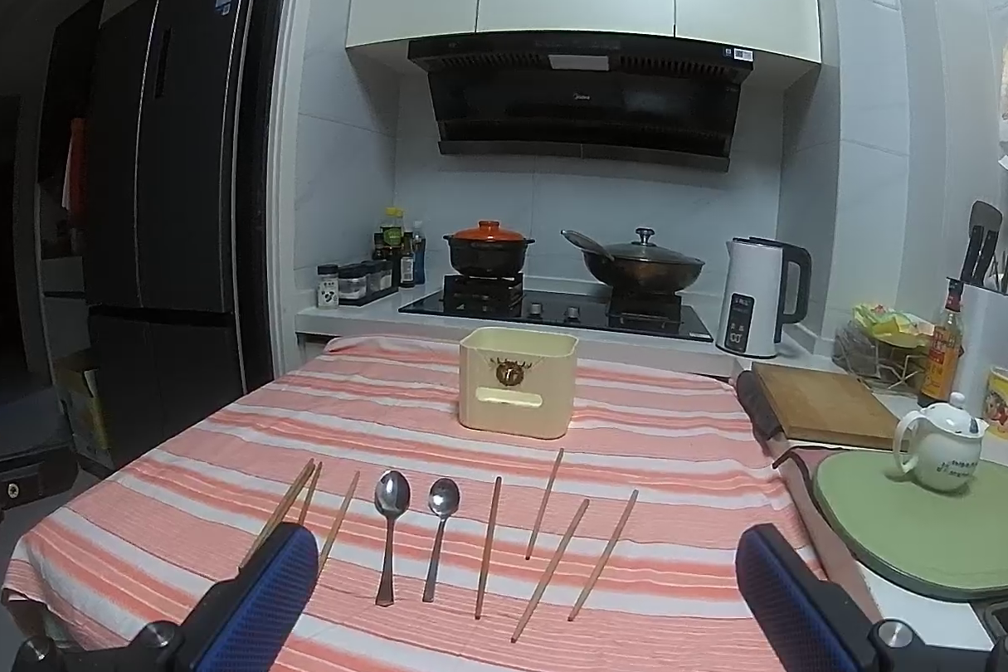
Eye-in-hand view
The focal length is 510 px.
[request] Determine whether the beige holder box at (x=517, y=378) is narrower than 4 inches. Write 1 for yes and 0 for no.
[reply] 0
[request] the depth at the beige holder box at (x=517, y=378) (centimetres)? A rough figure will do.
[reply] Around 72 centimetres.
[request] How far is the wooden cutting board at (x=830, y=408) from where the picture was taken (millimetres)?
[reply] Roughly 672 millimetres.
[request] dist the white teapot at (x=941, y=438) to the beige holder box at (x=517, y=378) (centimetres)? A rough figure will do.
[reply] Estimated: 56 centimetres.
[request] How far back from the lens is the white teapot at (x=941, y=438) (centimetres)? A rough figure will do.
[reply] Around 42 centimetres.
